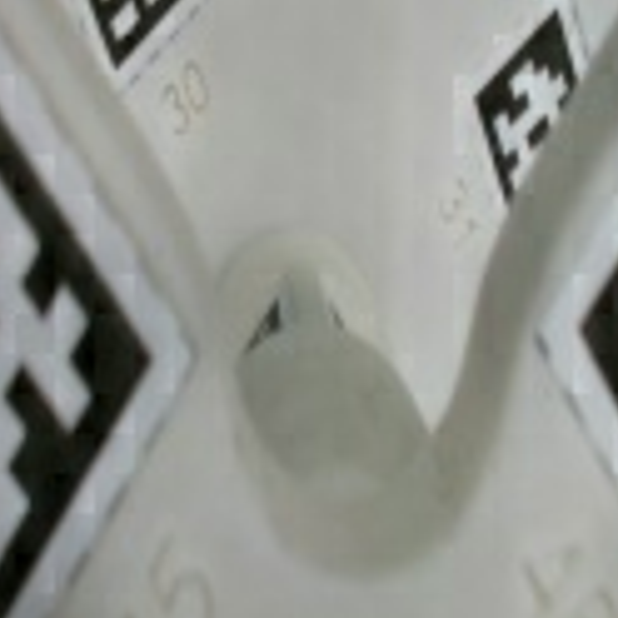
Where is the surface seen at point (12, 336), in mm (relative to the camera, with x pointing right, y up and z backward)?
(-17, -1, -46)

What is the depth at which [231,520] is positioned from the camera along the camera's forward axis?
0.164 ft

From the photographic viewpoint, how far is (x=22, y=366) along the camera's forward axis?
0.047m

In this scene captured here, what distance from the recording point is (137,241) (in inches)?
1.82

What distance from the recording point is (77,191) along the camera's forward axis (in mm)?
45

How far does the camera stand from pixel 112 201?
4.6 centimetres

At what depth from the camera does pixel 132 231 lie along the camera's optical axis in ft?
0.151

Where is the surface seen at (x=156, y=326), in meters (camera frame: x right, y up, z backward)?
(-0.009, -0.001, -0.047)

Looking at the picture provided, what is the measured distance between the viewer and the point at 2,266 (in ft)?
0.150

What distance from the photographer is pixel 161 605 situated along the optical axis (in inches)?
1.98

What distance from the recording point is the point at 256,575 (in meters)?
0.051
